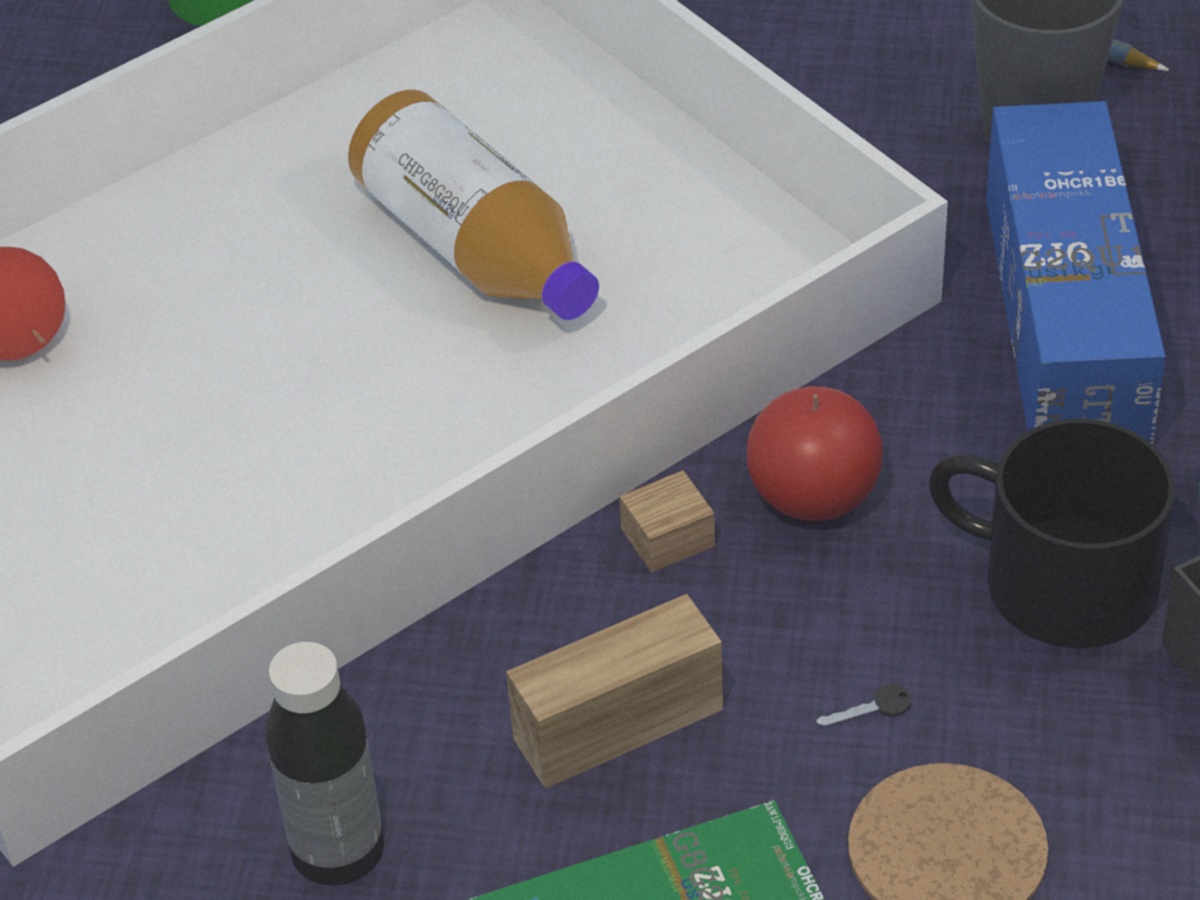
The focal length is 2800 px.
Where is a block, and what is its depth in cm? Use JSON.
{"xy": [667, 521], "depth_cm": 143.6}
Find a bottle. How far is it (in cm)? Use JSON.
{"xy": [322, 768], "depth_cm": 125.6}
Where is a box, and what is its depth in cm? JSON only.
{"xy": [1072, 268], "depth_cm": 148.5}
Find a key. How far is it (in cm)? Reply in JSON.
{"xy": [881, 704], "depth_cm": 137.8}
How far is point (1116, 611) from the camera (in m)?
1.383
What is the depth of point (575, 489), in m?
1.454
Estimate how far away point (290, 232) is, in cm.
163.4
